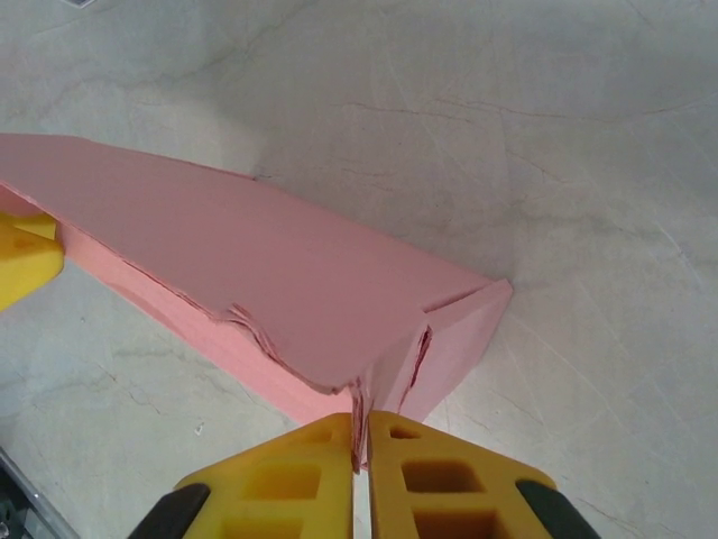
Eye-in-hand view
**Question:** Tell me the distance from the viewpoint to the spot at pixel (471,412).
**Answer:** 19.9 cm.

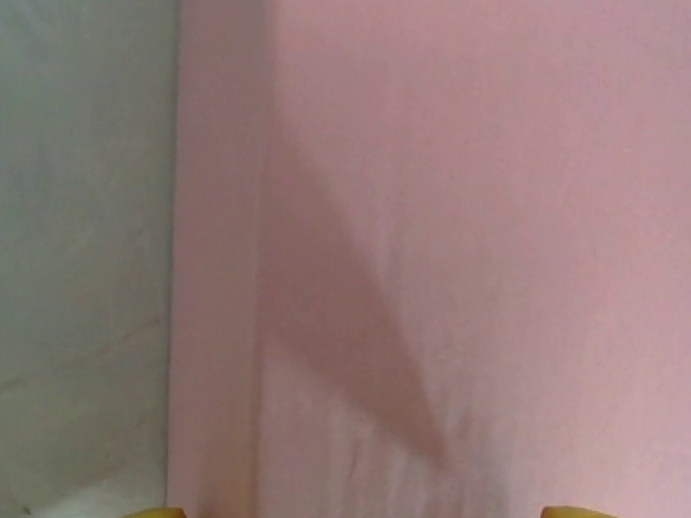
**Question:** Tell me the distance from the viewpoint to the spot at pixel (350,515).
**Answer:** 9.2 cm.

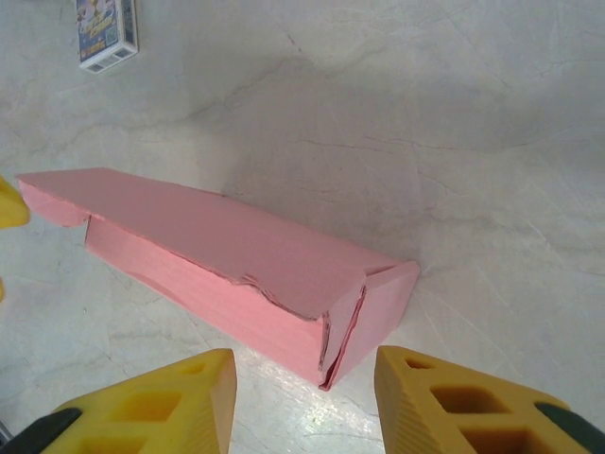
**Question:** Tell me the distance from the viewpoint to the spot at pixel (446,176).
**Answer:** 21.2 cm.

